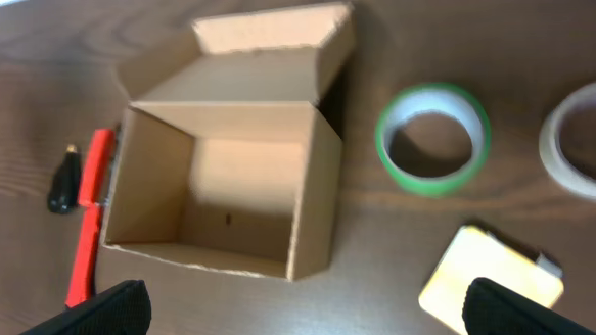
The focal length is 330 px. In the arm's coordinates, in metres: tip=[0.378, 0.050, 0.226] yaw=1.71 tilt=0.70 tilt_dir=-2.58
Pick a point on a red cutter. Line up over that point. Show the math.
Red cutter: pixel (101, 146)
Spot straight below the gripper: (387, 267)
Offset right in the image ≈ -0.345 m
Offset up in the image ≈ 0.144 m
Image right, in the arm's axes = (cos(yaw), sin(yaw)) = (cos(1.71), sin(1.71)) = (-0.139, 0.990)
Image up, in the arm's axes = (-sin(yaw), cos(yaw)) = (-0.990, -0.139)
Move = offset right × image right + offset up × image up = -0.345 × (-0.139, 0.990) + 0.144 × (-0.990, -0.139) = (-0.095, -0.362) m
Goal = tip + move = (0.378, 0.050) + (-0.095, -0.362) = (0.283, -0.312) m
Distance to move = √((-0.095)² + (-0.362)²) = 0.374 m
Lined up already (within 0.02 m)? 0.374 ≥ 0.02, so no
